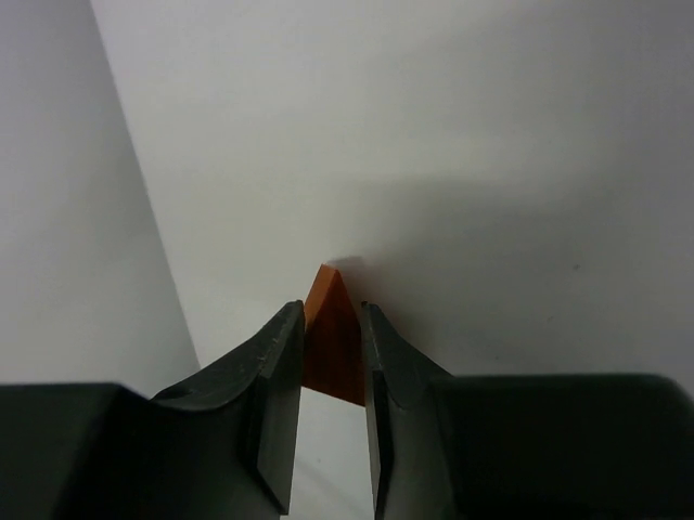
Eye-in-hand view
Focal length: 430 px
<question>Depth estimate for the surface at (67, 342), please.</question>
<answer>~0.306 m</answer>
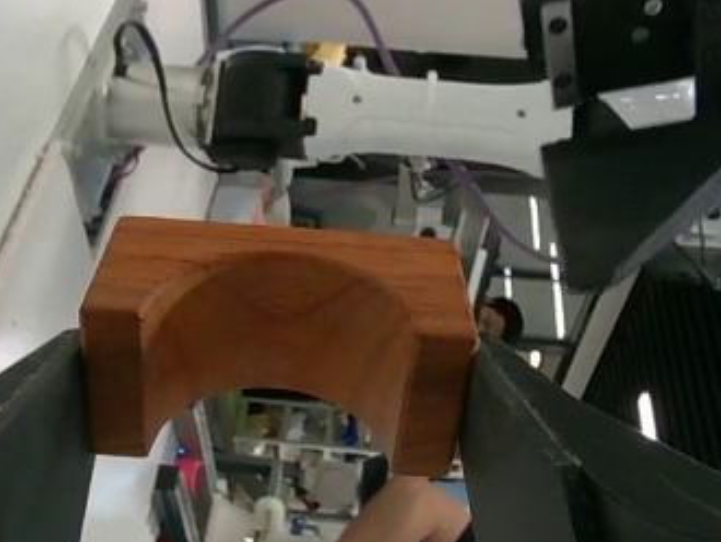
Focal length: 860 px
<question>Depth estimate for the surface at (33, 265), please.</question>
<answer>~0.543 m</answer>
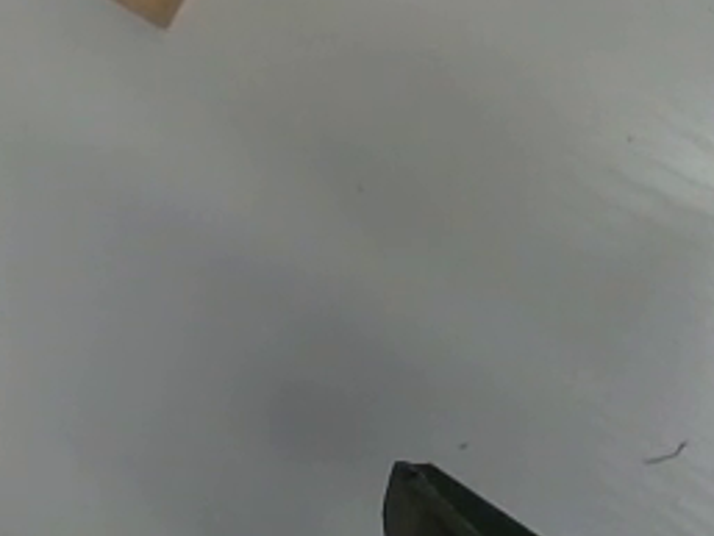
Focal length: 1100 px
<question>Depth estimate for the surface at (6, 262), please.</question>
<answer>~0.339 m</answer>
